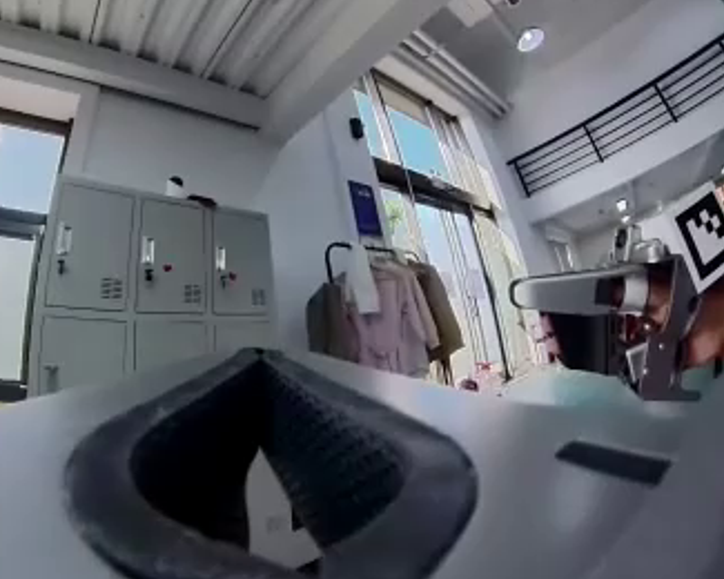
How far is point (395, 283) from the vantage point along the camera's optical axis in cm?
218.2

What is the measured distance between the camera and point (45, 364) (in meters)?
0.716

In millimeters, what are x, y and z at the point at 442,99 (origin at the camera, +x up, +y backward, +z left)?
(3108, -5268, -1527)

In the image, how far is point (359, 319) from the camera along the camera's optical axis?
2.164m

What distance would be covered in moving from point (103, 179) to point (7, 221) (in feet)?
1.909

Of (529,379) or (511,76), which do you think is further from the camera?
(511,76)

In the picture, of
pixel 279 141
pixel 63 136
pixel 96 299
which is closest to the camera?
pixel 96 299

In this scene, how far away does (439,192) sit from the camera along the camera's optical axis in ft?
14.222

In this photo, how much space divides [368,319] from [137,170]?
1.608 meters

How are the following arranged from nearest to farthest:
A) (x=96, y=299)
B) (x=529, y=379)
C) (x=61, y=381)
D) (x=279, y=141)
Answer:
(x=61, y=381) → (x=96, y=299) → (x=279, y=141) → (x=529, y=379)

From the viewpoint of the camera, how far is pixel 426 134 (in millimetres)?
4830

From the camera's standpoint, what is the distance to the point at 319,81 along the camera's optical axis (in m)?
1.690

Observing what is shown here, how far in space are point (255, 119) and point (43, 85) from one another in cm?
134.1

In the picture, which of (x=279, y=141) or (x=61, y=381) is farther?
(x=279, y=141)

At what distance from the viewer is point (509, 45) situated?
18.055 ft

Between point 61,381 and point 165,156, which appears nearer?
point 61,381

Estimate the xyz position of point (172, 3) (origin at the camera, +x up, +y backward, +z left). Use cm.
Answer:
(142.2, -109.0, 88.2)

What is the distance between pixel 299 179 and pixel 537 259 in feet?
16.670

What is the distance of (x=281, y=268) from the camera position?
6.449ft

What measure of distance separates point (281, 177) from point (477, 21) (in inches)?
191.82

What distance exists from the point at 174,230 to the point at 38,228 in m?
0.935

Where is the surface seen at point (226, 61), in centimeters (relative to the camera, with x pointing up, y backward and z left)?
(137.0, -159.5, 76.6)

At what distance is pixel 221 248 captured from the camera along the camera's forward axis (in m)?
1.235
